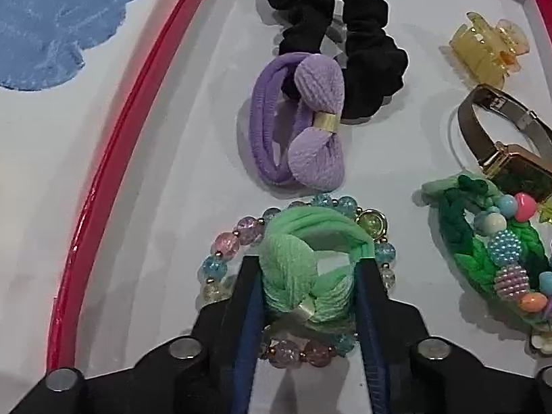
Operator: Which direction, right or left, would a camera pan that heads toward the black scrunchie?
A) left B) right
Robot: B) right
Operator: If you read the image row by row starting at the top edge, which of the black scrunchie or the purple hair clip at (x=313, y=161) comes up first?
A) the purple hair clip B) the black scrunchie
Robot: B) the black scrunchie
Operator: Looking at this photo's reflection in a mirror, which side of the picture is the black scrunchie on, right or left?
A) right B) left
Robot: B) left
